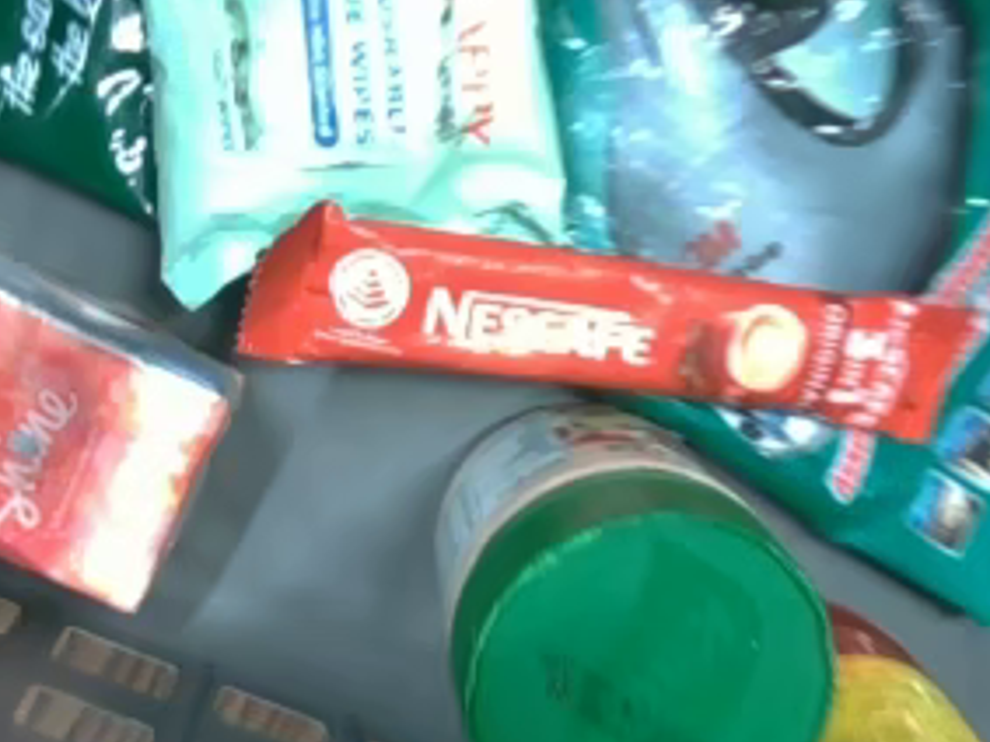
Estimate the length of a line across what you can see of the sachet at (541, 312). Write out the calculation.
Real size ≈ 15.4 cm
Edge pixels: (255, 277), (960, 364)
Size in pixels = √((960 - 255)² + (364 - 277)²) = 710 px
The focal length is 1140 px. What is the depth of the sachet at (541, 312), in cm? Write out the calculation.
Distance from the camera = focal length × real size / size in pixels = 1140 × 15.4 / 710 = 24.7 cm
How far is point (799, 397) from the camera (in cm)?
24.8
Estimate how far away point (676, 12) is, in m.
0.227
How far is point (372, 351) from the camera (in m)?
0.218
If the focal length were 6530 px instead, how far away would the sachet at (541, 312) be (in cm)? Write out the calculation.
Distance from the camera = focal length × real size / size in pixels = 6530 × 15.4 / 710 = 141.6 cm
